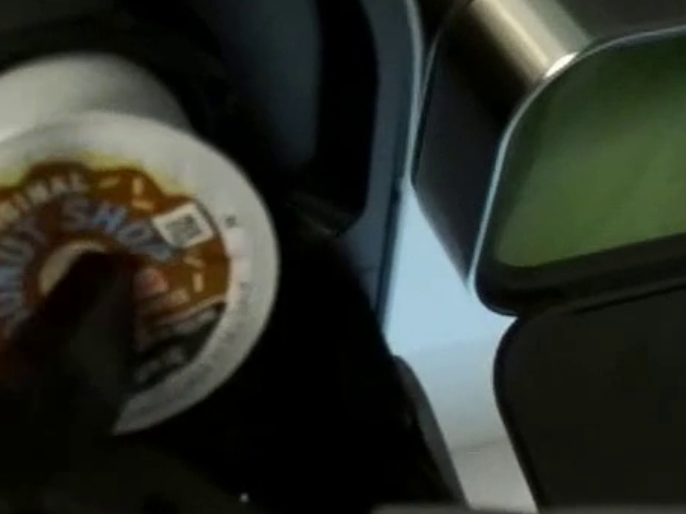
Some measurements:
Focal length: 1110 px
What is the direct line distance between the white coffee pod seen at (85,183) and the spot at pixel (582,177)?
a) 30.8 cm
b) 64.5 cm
a
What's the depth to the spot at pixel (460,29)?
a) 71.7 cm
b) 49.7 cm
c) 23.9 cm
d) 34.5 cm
d
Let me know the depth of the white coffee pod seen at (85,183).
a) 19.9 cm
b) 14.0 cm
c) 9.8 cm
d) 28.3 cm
b
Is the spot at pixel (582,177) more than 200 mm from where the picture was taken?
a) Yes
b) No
a
